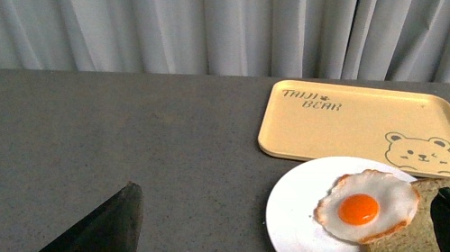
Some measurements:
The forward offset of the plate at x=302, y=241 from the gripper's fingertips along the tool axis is 0.18 m.
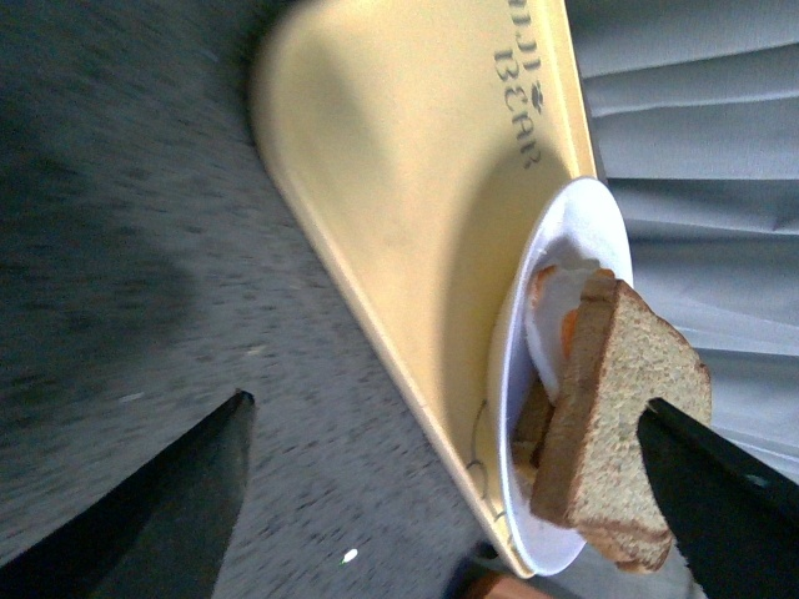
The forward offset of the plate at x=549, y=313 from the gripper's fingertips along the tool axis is 0.14 m.
